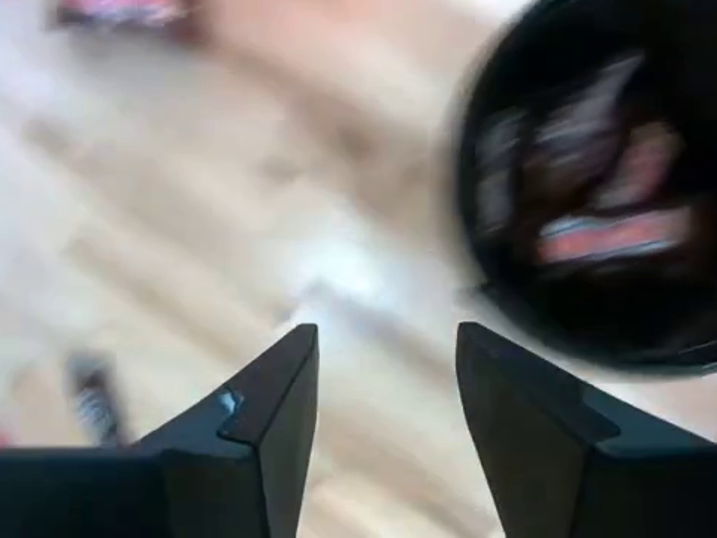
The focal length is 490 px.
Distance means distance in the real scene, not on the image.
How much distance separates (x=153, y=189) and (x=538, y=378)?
29.5cm

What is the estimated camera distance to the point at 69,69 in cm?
31.2

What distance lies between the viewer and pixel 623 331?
0.203m

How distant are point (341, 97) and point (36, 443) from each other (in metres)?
0.328

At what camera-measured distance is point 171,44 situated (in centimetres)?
30.0

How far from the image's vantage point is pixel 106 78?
0.309 m

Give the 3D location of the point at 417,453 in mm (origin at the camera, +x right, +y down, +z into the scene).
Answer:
(38, 118, 312)

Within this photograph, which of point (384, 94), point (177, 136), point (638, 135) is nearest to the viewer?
point (638, 135)

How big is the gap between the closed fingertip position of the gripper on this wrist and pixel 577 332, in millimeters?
115

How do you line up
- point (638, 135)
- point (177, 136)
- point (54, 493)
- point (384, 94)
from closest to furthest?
point (54, 493) → point (638, 135) → point (384, 94) → point (177, 136)

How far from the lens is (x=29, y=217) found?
0.330 meters

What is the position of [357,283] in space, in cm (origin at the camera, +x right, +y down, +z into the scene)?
(-0.1, 0.9, 30.3)

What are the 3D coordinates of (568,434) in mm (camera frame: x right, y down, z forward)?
(28, 22, 65)

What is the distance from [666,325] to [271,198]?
8.66 inches

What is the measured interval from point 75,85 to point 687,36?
0.337 meters

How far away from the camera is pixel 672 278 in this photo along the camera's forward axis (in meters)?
0.224

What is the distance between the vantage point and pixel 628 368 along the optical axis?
17.8 cm

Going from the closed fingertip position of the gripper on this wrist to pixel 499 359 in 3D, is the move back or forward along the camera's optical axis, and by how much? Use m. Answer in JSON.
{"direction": "back", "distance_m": 0.023}

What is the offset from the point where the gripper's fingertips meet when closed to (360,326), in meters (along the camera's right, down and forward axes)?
(-0.008, 0.018, 0.197)

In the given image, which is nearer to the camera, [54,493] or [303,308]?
[54,493]

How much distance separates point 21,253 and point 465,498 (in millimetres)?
342

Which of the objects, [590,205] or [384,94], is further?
[384,94]

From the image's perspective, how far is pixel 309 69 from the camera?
29.1 centimetres

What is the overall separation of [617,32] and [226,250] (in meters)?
0.237

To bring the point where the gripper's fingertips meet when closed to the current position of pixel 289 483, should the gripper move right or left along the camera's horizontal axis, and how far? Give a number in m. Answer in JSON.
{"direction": "left", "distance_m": 0.020}

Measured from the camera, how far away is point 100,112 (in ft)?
1.026

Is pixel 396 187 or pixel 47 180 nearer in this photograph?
pixel 396 187
